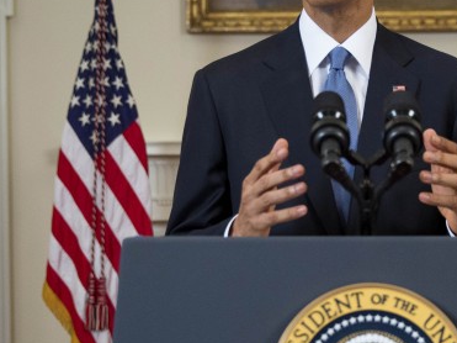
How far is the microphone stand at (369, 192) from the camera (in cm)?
156.2
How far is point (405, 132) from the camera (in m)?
1.493
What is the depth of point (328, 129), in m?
1.492
